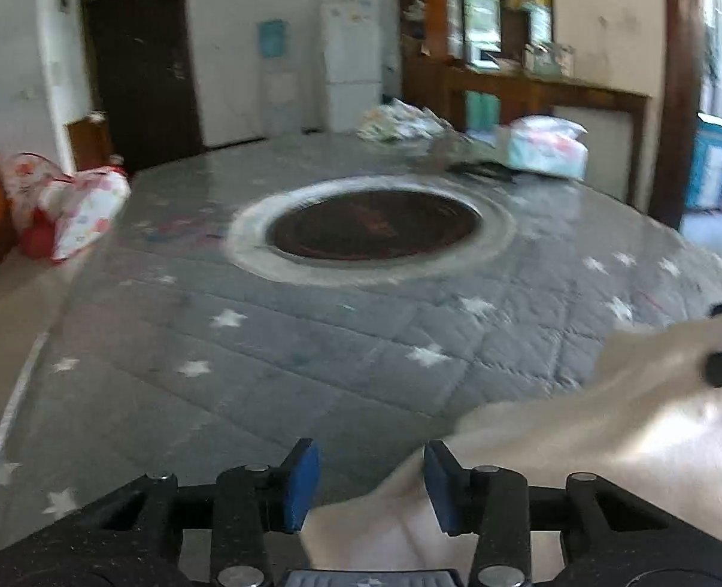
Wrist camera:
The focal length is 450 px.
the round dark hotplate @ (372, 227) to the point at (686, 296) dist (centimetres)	32.0
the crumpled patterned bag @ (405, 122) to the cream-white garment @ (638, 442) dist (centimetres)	86.5
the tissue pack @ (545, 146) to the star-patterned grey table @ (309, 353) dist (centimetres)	49.1
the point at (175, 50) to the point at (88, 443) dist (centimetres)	445.5
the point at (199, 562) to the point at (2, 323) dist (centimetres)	241.4
